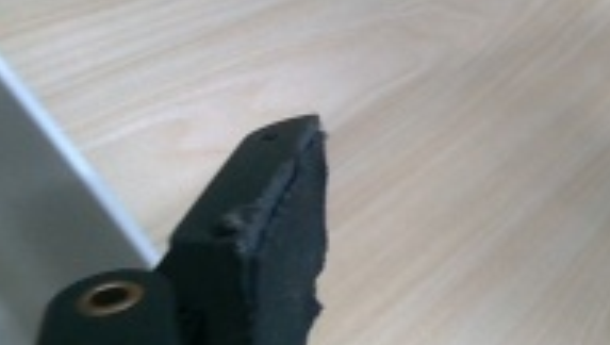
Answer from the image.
Question: Give me the depth of the spot at pixel 557,321. Measure in cm.
Answer: Approx. 30.6 centimeters.

Question: Is the spot at pixel 257,295 nearer the camera than the spot at pixel 119,177 is?
Answer: Yep.

Question: In this image, which is closer: the spot at pixel 282,321 or the spot at pixel 346,4?
Answer: The spot at pixel 282,321.

Question: Let me check the distance from the spot at pixel 241,30 to the spot at pixel 282,321. Measure in cm.
Answer: Approx. 25.2 centimeters.

Question: How far is the spot at pixel 368,222 from where the picture was taken, in cm?
Answer: Approx. 29.8 centimeters.

Question: Along the viewing direction, how far away is the spot at pixel 241,30, in cm?
Answer: Approx. 32.1 centimeters.

